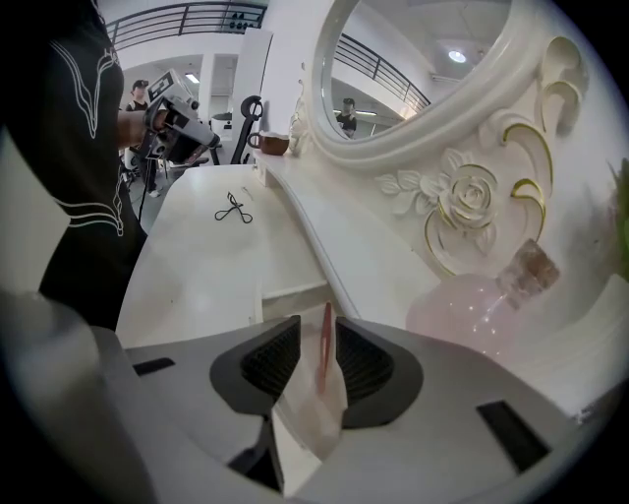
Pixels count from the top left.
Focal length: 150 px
distance camera to the spot at (x=382, y=339) = 7cm
the spot at (x=237, y=191) range from camera = 39cm
the spot at (x=229, y=280) observed depth = 20cm
the spot at (x=406, y=140) camera distance = 15cm
measured depth of the spot at (x=343, y=353) = 10cm
camera range to the spot at (x=219, y=291) = 18cm
